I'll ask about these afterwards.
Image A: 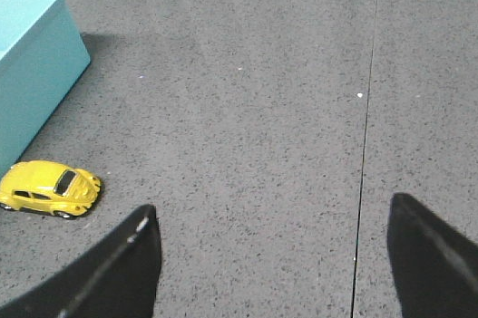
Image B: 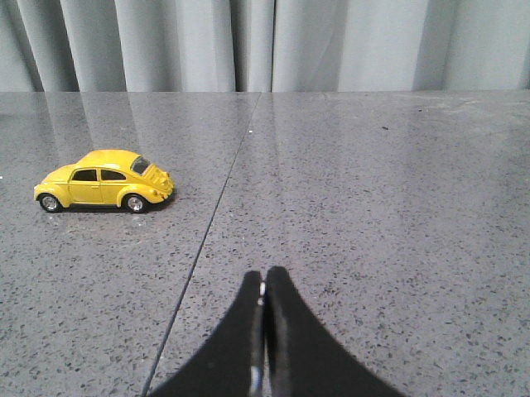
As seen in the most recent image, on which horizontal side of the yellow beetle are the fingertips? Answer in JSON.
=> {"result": "right"}
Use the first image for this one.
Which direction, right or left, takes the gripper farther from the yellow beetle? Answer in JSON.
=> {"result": "right"}
